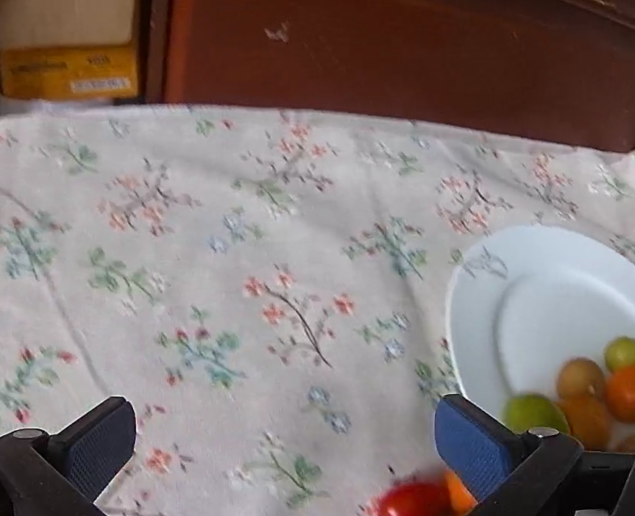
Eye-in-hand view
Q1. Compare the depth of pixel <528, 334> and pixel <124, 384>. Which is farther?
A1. Looks like pixel <528, 334>.

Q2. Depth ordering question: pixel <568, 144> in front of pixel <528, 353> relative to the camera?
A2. no

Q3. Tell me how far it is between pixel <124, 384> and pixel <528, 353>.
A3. I'd say 20.6 cm.

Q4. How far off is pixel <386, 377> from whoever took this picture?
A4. It's about 25.3 cm away.

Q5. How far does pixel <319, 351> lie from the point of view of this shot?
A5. 25.6 cm, roughly.

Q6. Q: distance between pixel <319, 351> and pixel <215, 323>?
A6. Around 5.1 cm, point to point.

